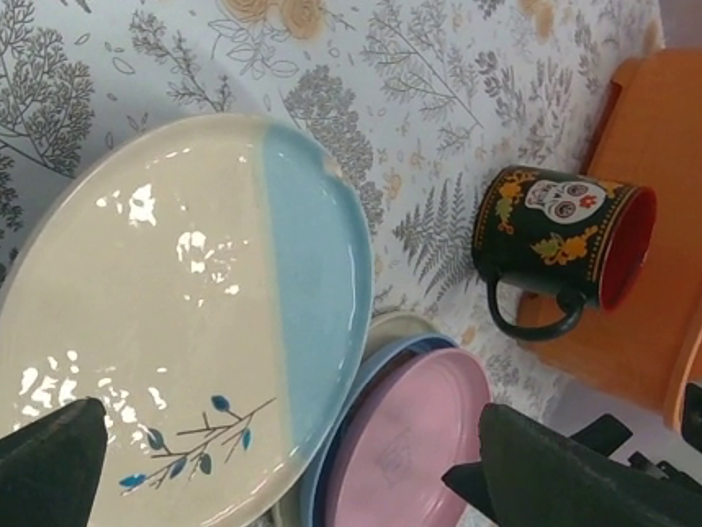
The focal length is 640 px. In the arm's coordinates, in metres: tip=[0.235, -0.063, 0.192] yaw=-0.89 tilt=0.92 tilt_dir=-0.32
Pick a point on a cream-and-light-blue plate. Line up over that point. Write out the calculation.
Cream-and-light-blue plate: pixel (190, 288)
Going straight down, the gripper lands at: (47, 294)
Gap right in the picture ≈ 0.061 m
Gap up in the picture ≈ -0.015 m
Picture right, in the arm's axes = (cos(yaw), sin(yaw)) = (cos(-0.89), sin(-0.89)) = (0.629, -0.777)
Picture up, in the arm's axes = (-sin(yaw), cos(yaw)) = (0.777, 0.629)
Move = gap right × picture right + gap up × picture up = 0.061 × (0.629, -0.777) + (-0.015) × (0.777, 0.629) = (0.027, -0.057) m
Goal = tip + move = (0.235, -0.063) + (0.027, -0.057) = (0.262, -0.120) m
Distance to move = √(0.027² + (-0.057)²) = 0.063 m
Already lined up (within 0.02 m)? 0.063 ≥ 0.02, so no
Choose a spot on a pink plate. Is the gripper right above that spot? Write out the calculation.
Pink plate: pixel (395, 511)
Going straight down, the gripper lands at: (47, 294)
Gap right in the picture ≈ 0.267 m
Gap up in the picture ≈ -0.270 m
Picture right, in the arm's axes = (cos(yaw), sin(yaw)) = (cos(-0.89), sin(-0.89)) = (0.629, -0.777)
Picture up, in the arm's axes = (-sin(yaw), cos(yaw)) = (0.777, 0.629)
Move = gap right × picture right + gap up × picture up = 0.267 × (0.629, -0.777) + (-0.270) × (0.777, 0.629) = (-0.042, -0.377) m
Goal = tip + move = (0.235, -0.063) + (-0.042, -0.377) = (0.193, -0.440) m
Distance to move = √((-0.042)² + (-0.377)²) = 0.379 m
Lined up (within 0.02 m)? 0.379 ≥ 0.02, so no
